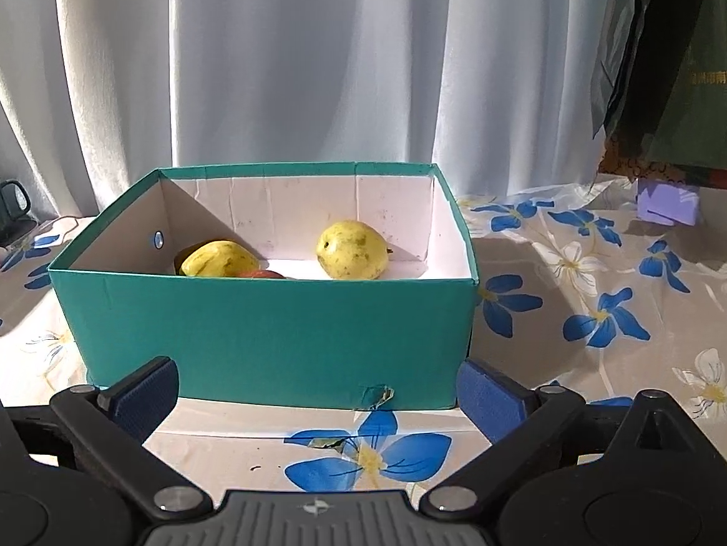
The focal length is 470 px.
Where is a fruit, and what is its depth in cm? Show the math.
Location: (352, 249)
Edges: (316, 250), (387, 250)
Size in the image = 387 - 316 = 71 px
Physical size ≈ 6.6 cm
Distance from the camera = focal length * physical size / size in the image = 470 * 6.6 / 71 = 43.7 cm
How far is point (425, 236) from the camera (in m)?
0.467
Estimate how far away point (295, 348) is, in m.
0.288
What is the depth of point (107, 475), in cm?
6.2
